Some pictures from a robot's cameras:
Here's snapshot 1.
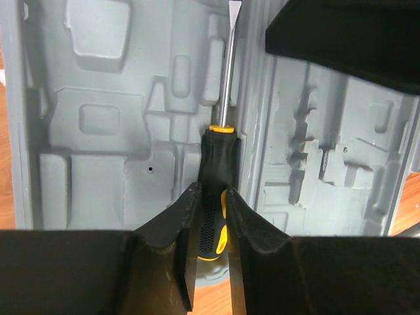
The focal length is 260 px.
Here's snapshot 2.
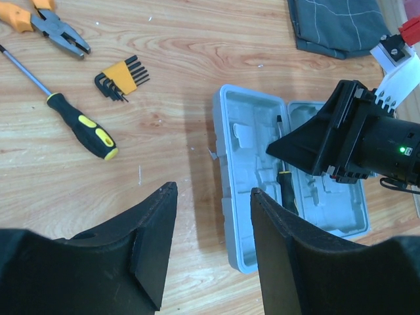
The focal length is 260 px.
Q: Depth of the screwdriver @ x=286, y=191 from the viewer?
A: 32.5 centimetres
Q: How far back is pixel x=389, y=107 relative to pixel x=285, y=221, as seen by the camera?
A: 16.9 centimetres
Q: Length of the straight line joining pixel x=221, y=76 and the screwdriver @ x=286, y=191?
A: 17.5 centimetres
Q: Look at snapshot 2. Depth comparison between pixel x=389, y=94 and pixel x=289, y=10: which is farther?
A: Pixel x=289, y=10
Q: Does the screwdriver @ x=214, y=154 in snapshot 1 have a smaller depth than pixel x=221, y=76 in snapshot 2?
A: Yep
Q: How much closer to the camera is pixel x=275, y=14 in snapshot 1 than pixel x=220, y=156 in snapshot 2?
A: 14.8 centimetres
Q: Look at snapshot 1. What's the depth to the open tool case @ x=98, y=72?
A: 12.9 centimetres
